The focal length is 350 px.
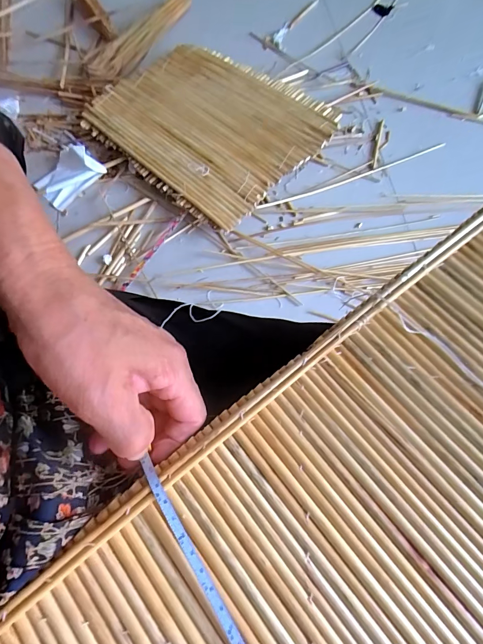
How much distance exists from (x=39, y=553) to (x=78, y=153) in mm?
830

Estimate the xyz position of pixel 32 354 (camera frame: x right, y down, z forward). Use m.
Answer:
(-0.096, 0.015, 0.161)

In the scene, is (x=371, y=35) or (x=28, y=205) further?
(x=371, y=35)

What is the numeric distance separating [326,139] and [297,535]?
829 mm

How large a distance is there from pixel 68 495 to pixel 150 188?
0.723 meters

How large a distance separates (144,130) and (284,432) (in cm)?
81.7

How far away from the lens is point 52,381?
0.527 ft

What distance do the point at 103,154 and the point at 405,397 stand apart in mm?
883

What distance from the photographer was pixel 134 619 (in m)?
0.189

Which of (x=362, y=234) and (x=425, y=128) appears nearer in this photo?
(x=362, y=234)

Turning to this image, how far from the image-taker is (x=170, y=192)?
76.9 centimetres

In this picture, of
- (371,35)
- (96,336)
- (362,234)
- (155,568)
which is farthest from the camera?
(371,35)

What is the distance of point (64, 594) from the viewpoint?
0.627 ft

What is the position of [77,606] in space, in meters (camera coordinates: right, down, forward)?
(-0.089, 0.153, 0.190)

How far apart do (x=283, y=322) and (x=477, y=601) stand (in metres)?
0.218

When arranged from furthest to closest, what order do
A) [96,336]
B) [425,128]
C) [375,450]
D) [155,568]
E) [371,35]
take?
[371,35], [425,128], [375,450], [155,568], [96,336]

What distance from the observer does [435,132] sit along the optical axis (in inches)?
33.75

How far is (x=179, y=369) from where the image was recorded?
0.201 metres

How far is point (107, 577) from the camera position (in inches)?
7.68

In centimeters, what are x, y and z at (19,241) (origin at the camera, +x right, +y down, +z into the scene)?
(-10.5, -3.8, 16.7)

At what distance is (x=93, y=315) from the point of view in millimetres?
173

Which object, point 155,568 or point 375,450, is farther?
point 375,450

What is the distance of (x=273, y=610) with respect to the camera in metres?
0.190
